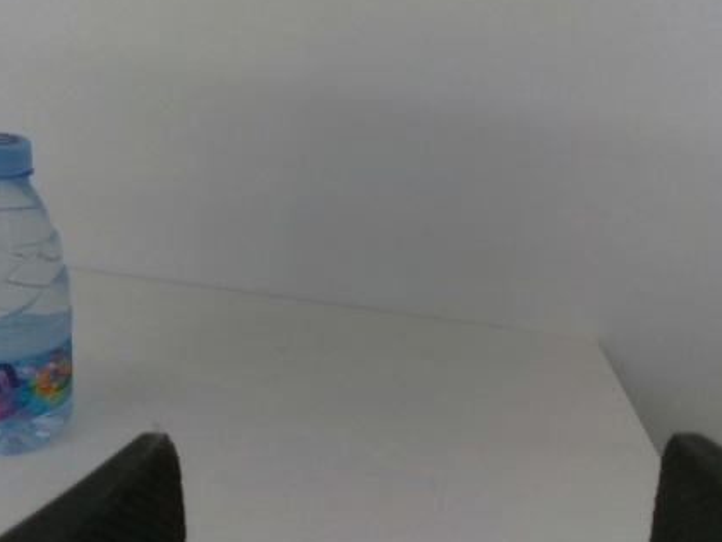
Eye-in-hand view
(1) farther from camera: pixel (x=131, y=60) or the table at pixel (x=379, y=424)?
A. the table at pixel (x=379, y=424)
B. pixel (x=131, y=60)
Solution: B
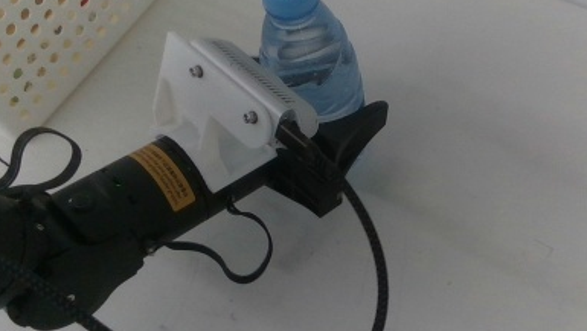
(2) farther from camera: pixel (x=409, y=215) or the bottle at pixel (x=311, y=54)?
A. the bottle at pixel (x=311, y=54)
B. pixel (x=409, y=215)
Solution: B
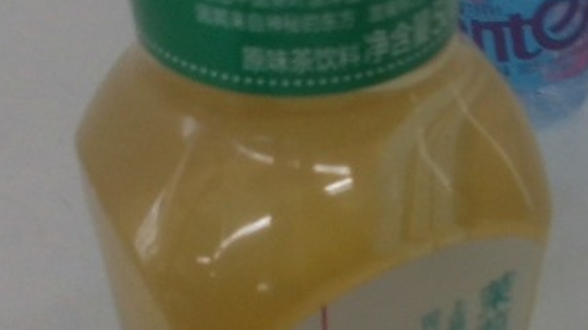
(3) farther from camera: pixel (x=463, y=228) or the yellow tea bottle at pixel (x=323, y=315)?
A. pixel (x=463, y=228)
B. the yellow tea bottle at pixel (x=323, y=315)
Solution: A
